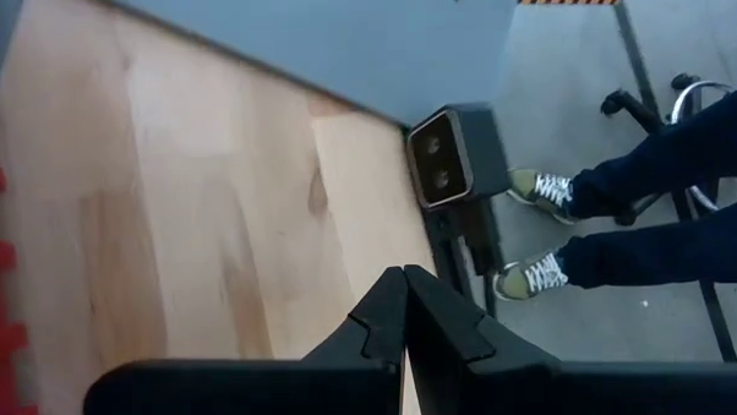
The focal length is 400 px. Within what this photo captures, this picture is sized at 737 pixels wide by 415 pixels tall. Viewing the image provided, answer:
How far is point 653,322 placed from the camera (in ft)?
3.917

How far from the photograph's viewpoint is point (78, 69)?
0.188m

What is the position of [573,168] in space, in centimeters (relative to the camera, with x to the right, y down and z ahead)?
(63.1, -12.0, 121.4)

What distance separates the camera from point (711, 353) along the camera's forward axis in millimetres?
1254

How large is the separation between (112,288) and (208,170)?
0.224 ft

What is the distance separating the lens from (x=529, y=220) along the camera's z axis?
1133 millimetres

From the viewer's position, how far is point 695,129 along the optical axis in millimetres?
772

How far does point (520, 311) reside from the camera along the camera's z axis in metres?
1.051

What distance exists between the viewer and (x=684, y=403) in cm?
3.5

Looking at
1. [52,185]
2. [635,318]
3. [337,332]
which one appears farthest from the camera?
[635,318]

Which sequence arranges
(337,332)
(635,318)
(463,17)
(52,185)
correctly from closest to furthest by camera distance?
(337,332)
(52,185)
(463,17)
(635,318)

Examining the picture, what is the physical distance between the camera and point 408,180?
0.232 metres

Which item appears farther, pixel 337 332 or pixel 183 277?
pixel 183 277

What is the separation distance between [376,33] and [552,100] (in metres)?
1.167

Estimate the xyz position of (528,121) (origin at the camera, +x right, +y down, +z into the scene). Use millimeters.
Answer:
(482, -258, 1193)

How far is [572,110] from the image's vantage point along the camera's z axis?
4.113ft

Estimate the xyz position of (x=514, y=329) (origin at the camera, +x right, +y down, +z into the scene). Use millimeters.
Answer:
(387, 324, 1036)

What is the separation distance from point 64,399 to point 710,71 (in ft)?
6.734

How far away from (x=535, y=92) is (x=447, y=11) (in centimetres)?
108.3

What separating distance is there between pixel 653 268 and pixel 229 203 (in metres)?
0.887

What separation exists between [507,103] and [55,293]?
3.949 ft

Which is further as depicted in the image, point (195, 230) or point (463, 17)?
point (463, 17)
